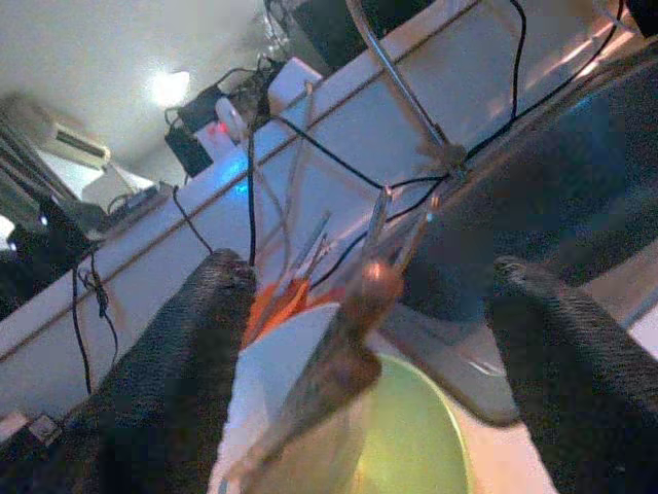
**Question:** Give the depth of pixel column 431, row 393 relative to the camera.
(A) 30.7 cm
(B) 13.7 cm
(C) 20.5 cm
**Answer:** C

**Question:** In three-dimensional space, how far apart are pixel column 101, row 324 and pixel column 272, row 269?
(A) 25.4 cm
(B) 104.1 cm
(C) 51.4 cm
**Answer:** A

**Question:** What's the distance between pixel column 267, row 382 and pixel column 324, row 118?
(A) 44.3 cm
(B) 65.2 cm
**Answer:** A

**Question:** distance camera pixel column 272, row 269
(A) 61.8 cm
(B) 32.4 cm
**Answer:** A

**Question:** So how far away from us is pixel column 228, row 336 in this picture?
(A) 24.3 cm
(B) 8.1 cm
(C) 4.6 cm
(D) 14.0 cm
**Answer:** B

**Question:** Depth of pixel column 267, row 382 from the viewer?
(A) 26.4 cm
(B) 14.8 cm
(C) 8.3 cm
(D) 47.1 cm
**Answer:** A

